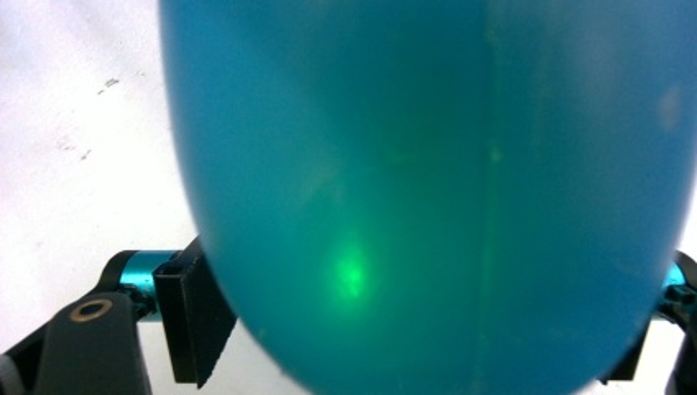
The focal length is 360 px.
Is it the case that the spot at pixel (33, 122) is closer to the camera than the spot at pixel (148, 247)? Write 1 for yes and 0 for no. 0
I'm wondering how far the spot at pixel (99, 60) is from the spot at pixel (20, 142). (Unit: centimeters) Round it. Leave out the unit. 8
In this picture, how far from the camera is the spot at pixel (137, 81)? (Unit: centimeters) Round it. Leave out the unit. 25
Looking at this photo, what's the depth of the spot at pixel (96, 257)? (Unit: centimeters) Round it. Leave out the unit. 19
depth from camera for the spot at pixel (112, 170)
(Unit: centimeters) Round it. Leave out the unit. 21
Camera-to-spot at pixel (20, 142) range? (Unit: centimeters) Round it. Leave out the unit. 23
